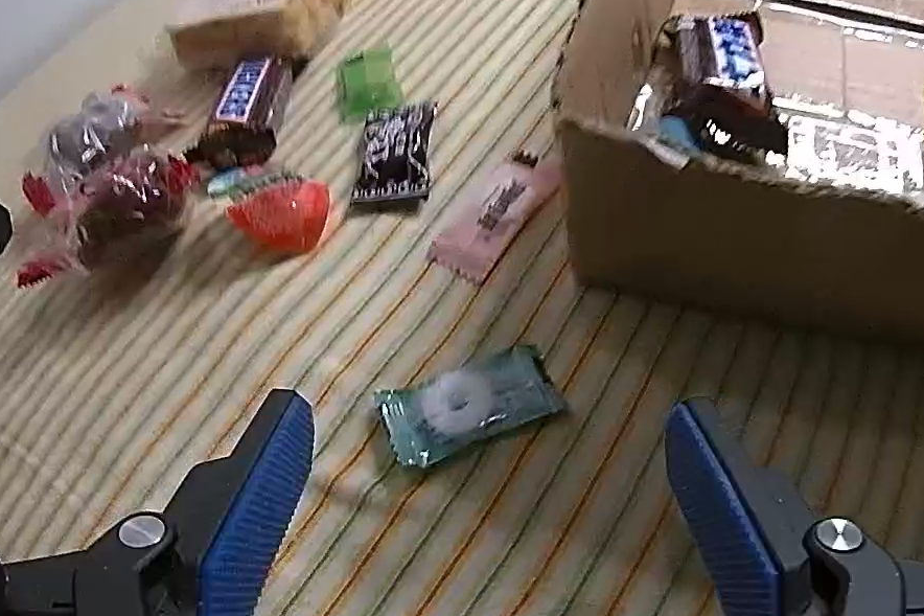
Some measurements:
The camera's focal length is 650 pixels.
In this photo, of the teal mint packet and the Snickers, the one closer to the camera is the teal mint packet.
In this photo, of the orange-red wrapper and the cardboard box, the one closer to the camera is the cardboard box.
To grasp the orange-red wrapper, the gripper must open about 3.2 centimeters.
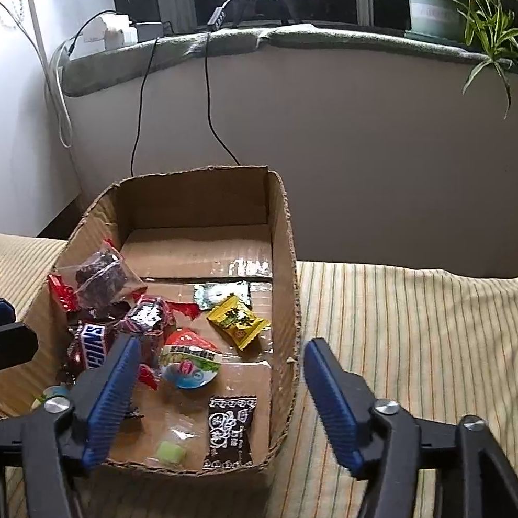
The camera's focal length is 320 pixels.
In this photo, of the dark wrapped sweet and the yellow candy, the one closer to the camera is the dark wrapped sweet.
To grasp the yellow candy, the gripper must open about 2.7 centimeters.
